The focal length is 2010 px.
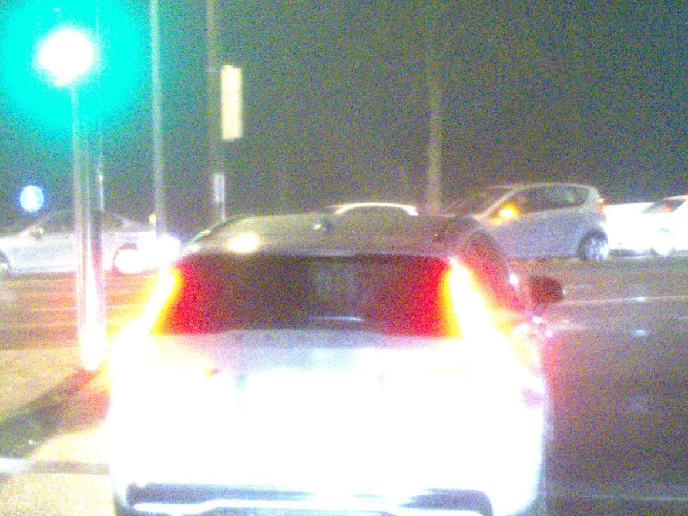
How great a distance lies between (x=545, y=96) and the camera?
64649mm

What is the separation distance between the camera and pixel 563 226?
123ft

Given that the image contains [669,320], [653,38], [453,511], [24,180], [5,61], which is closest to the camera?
[453,511]

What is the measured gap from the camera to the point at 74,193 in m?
51.2

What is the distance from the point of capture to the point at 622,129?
67572 mm

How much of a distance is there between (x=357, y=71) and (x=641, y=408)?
38833mm

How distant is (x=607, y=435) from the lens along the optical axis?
13.0 metres

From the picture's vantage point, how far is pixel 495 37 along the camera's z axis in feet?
174

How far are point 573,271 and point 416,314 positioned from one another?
2622 centimetres

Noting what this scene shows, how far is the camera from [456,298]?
25.7ft

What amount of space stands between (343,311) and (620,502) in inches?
124

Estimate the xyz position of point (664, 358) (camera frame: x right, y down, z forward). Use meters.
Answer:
(2.87, 0.89, 18.19)

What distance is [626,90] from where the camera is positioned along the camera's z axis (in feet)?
211

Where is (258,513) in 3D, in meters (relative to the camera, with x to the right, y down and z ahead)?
(-0.33, 0.97, 7.72)

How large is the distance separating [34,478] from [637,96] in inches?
2176

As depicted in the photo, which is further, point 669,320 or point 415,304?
point 669,320

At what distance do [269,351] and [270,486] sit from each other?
0.51 meters

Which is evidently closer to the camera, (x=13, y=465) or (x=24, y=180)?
(x=13, y=465)

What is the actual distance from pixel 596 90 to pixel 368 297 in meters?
60.0

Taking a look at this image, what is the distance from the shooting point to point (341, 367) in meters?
7.66

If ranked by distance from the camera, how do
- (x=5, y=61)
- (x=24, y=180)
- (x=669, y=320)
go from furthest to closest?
(x=5, y=61) > (x=24, y=180) > (x=669, y=320)

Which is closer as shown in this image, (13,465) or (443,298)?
(443,298)

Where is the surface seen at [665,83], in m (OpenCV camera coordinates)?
(10.71, -5.77, 67.60)
